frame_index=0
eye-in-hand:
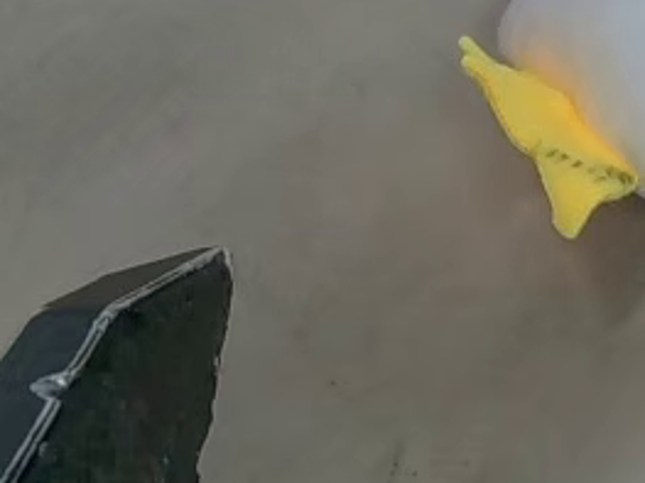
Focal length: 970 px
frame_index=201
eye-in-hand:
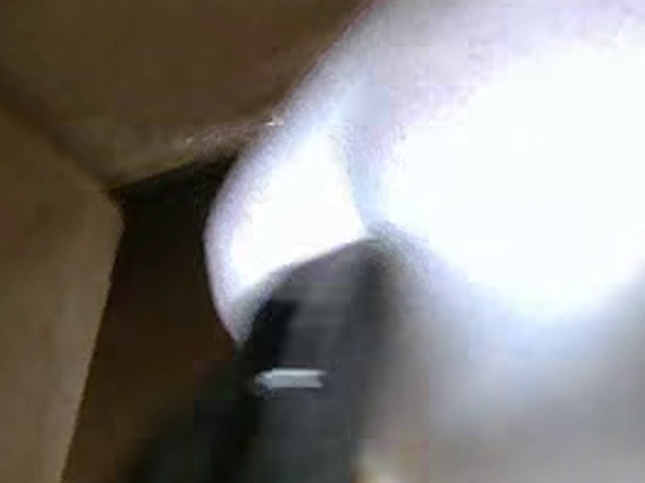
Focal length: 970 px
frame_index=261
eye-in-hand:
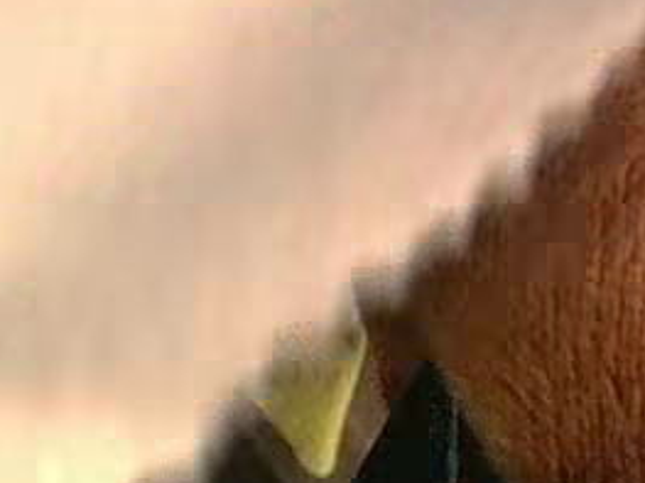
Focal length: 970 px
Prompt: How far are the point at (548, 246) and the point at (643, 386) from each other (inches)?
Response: 0.4in.

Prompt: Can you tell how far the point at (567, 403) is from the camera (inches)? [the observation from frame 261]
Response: 2.5in.

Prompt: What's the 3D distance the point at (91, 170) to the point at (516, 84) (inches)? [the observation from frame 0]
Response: 3.3in.

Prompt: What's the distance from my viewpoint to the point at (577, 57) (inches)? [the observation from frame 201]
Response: 3.7in.

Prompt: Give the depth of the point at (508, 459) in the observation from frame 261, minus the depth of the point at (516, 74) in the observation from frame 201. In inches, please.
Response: -1.2in.

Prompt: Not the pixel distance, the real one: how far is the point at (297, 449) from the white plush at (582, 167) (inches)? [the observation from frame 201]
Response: 1.6in.

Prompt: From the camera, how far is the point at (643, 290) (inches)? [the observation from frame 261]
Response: 2.3in.

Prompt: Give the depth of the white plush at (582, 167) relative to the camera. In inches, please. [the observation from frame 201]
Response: 3.7in.

